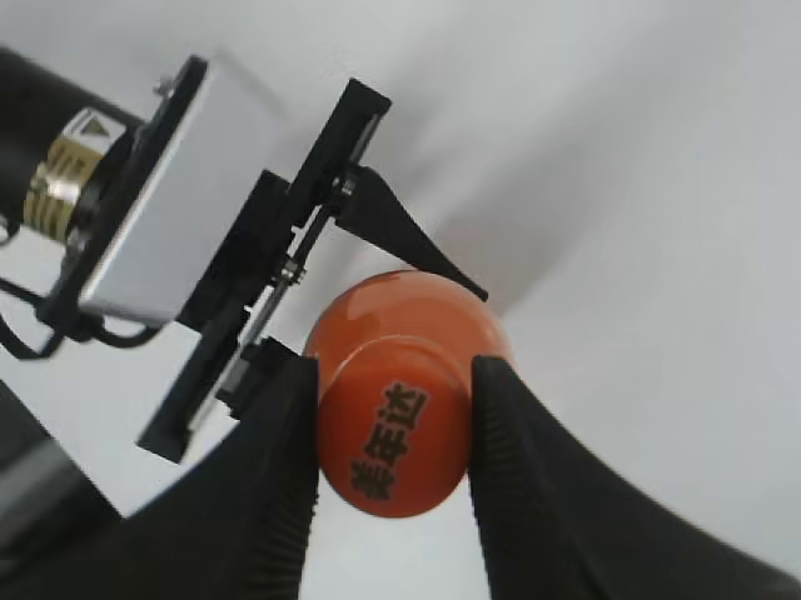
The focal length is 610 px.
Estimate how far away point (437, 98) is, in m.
0.347
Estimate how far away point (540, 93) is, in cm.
34.3
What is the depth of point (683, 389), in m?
0.339
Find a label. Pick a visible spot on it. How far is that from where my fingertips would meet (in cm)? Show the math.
Where the fingertips would meet: at (397, 405), depth ≈ 12.1 cm
Label: at (59, 180), depth ≈ 19.9 cm
Forward = object depth − fingertip depth = 19.9 − 12.1 = 7.8 cm
Right of the fingertips ≈ -10.9 cm
Down from the fingertips ≈ -5.6 cm
Distance = √(forward² + right² + down²) = √(7.8² + (-10.9)² + (-5.6)²) = 14.5 cm
